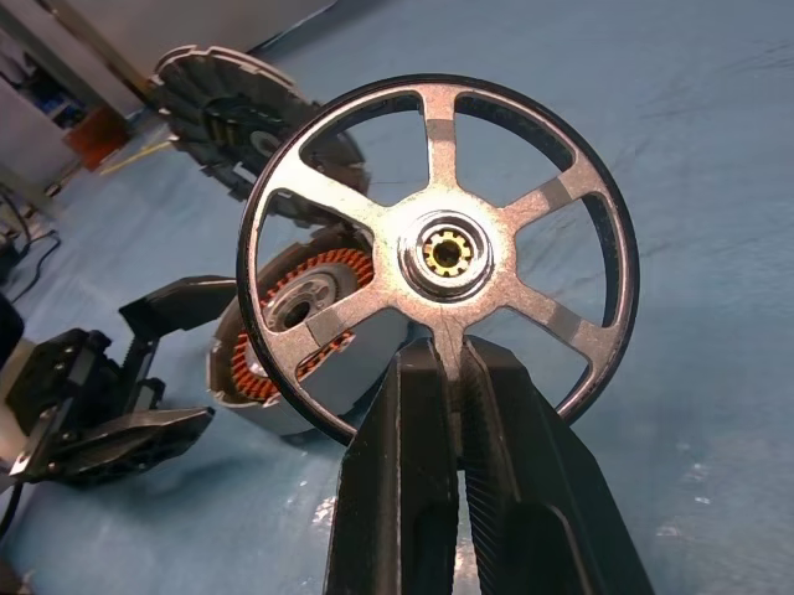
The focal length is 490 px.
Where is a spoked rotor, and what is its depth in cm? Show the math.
Position in the image: (442, 244)
Edge pixels: (238, 273), (633, 234)
Size in pixels = √((633 - 238)² + (273 - 234)²) = 397 px
Physical size ≈ 8.1 cm
Depth = focal length × physical size / size in pixels = 490 × 8.1 / 397 = 10.0 cm
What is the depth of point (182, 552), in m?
0.222
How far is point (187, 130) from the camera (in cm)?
18.1
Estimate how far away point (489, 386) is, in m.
0.078
